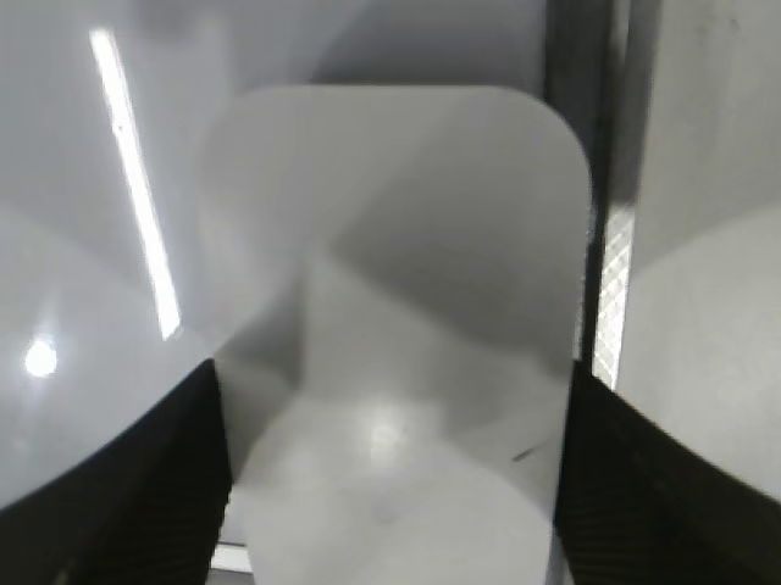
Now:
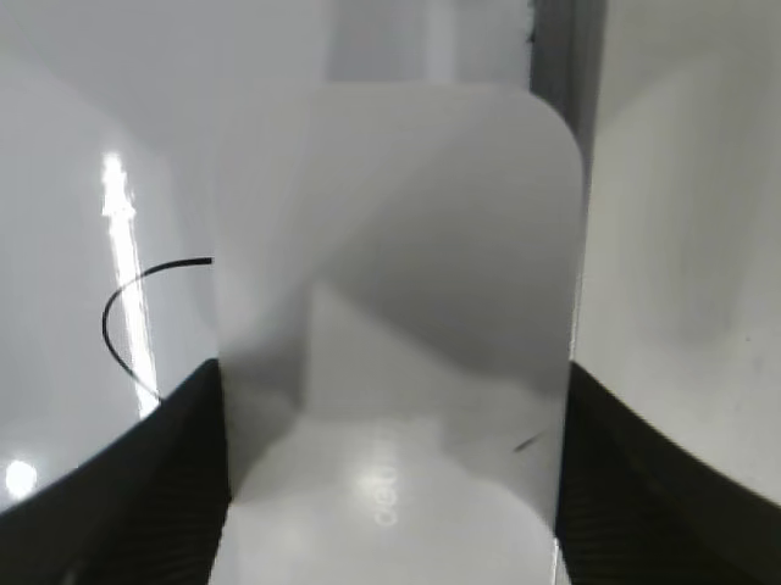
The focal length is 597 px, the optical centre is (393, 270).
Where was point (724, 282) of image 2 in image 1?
out of view
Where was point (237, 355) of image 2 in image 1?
moved
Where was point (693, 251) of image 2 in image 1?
out of view
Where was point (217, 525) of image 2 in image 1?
on the gripper
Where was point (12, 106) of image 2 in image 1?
out of view
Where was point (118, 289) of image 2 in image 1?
out of view
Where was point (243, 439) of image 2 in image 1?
moved
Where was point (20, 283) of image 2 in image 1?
out of view
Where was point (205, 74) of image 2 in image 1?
out of view
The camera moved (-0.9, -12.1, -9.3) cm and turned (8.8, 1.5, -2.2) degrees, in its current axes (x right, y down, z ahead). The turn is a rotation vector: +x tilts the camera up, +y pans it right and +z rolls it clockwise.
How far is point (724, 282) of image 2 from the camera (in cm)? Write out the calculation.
Same point in image 1: out of view, so can't triangulate
Depth by eye ≈ 16.9 cm
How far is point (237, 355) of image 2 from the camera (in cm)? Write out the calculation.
Same point in image 1: it moved, so can't triangulate
Depth by eye ≈ 10.3 cm
